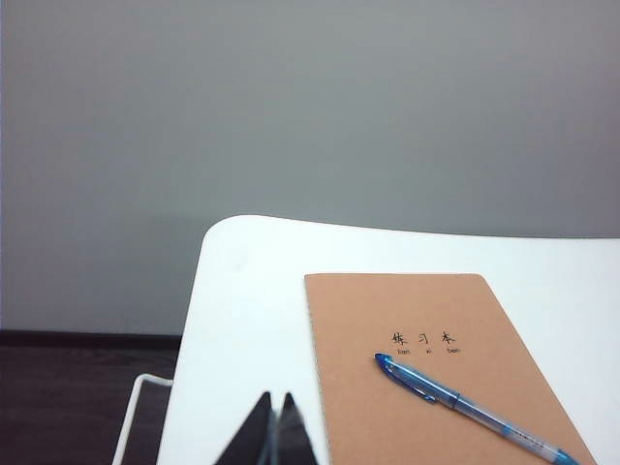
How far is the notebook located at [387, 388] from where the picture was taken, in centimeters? 32 cm.
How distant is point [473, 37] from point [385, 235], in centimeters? 43 cm.
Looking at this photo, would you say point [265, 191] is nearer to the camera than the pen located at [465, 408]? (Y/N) N.
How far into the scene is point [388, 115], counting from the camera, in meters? 0.79 m.
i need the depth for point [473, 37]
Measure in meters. 0.72 m.
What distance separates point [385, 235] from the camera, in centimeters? 49 cm.
